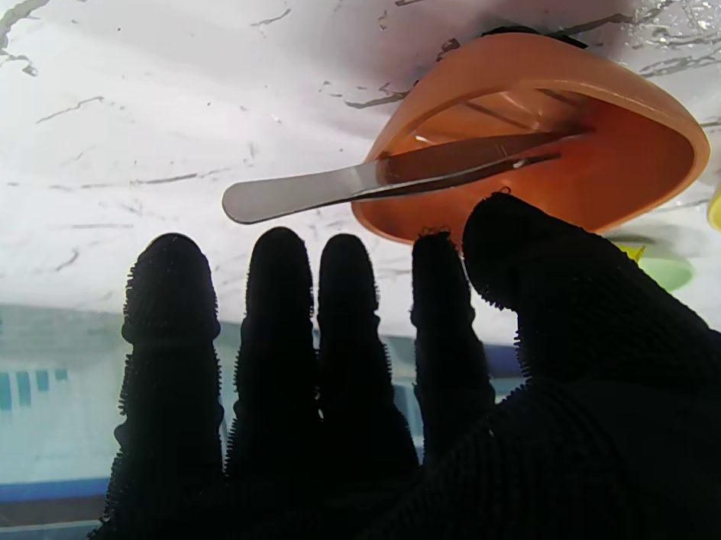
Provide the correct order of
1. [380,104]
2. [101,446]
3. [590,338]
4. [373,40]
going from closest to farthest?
[590,338], [373,40], [380,104], [101,446]

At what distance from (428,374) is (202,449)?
0.059 metres

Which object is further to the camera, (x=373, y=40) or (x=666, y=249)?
(x=666, y=249)

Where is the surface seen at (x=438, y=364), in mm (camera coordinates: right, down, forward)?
(22, 26, 115)

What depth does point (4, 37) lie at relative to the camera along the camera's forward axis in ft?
0.439

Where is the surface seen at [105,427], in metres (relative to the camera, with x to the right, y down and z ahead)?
(-0.343, 0.213, 0.583)

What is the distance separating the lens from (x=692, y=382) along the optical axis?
0.051 m

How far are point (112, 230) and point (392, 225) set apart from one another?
0.199 meters

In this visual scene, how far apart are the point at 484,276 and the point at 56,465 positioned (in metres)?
0.672

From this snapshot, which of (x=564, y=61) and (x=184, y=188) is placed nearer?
(x=564, y=61)

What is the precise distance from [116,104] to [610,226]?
186mm

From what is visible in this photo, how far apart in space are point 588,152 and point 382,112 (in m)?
0.075

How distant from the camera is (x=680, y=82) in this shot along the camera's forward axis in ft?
0.427

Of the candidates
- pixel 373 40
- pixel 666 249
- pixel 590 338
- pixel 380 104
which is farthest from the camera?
pixel 666 249

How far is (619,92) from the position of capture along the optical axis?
0.284 ft

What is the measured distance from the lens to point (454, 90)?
3.77 inches

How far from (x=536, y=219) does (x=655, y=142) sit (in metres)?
0.072

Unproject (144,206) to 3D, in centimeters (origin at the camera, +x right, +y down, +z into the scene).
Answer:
(-11.7, -3.5, 23.5)

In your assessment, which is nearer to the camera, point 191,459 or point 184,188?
point 191,459

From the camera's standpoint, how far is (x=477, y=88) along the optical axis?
91 millimetres

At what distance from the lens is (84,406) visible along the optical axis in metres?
0.588

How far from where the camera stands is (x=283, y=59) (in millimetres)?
134

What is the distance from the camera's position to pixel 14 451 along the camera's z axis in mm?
547
